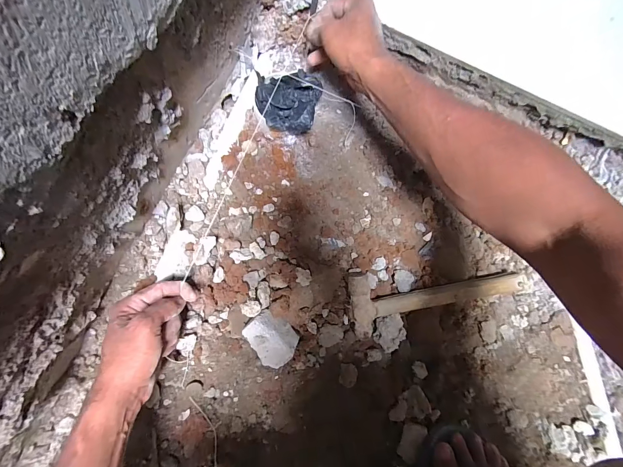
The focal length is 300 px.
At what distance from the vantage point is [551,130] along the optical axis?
52.0 centimetres

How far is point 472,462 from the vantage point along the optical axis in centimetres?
44.1

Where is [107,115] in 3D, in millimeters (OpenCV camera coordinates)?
(-166, -96, 237)

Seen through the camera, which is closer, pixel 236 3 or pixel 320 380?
pixel 236 3

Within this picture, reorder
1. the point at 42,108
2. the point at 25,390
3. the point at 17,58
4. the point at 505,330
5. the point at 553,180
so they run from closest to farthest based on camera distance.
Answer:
1. the point at 17,58
2. the point at 42,108
3. the point at 553,180
4. the point at 25,390
5. the point at 505,330

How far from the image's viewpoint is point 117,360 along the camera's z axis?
0.940 feet

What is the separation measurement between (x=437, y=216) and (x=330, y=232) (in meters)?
0.181

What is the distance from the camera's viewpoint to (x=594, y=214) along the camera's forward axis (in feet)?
0.748

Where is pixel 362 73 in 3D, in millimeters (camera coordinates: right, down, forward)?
(59, -186, 344)

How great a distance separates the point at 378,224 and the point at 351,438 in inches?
12.79

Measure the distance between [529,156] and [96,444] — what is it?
0.445m

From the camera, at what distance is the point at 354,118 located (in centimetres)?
49.3

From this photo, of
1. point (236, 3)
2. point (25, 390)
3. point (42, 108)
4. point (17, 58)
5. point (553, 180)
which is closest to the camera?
point (17, 58)

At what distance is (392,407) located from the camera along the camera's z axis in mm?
457

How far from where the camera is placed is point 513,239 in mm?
284

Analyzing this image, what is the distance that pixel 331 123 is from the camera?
493mm

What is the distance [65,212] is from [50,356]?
15.9cm

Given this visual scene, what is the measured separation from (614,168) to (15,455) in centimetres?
94.2

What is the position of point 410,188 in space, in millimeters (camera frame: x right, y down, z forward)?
(159, -74, 487)

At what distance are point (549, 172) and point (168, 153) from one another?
0.396m

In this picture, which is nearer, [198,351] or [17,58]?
[17,58]

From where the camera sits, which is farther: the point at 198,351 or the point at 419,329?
the point at 419,329

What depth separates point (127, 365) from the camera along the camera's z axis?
28.8 centimetres
